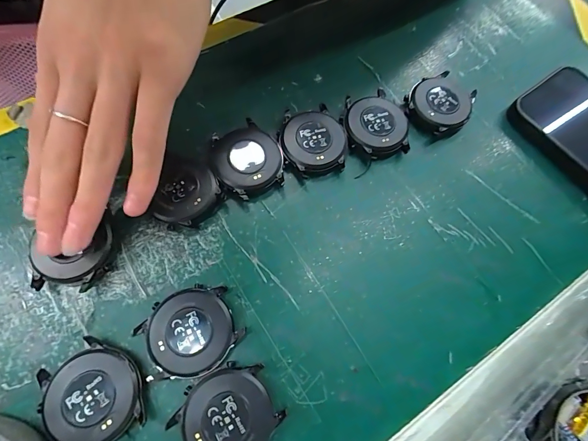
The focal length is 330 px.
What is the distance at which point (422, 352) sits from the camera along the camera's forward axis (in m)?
0.19

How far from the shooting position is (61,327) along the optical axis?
180 millimetres

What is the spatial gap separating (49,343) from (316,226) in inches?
6.34

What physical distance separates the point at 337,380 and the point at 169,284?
0.11 metres

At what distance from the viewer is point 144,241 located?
19.9 cm

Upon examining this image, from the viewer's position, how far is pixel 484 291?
202mm

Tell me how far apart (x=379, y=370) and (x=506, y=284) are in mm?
96

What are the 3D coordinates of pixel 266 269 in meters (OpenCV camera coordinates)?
(-0.016, 0.029, 0.197)

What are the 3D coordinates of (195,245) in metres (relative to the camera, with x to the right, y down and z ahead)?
(-0.060, 0.015, 0.200)

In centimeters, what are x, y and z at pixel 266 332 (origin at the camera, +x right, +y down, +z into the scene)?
(-1.5, 6.3, 18.6)

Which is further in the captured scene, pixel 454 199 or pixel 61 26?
pixel 454 199

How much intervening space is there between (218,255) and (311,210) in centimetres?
6.5

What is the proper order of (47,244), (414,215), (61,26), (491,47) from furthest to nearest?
1. (491,47)
2. (414,215)
3. (47,244)
4. (61,26)

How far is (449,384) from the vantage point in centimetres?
18.3

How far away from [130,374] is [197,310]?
0.144 feet

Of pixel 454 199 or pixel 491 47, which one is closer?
pixel 454 199

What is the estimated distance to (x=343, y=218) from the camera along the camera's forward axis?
21.2 centimetres

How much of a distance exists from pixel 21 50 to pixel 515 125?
1.438ft

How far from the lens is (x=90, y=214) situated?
170mm

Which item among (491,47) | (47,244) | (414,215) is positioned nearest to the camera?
(47,244)

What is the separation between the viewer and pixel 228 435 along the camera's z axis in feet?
0.52

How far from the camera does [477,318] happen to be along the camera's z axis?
19.5 cm

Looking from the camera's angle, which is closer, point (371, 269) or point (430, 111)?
point (371, 269)
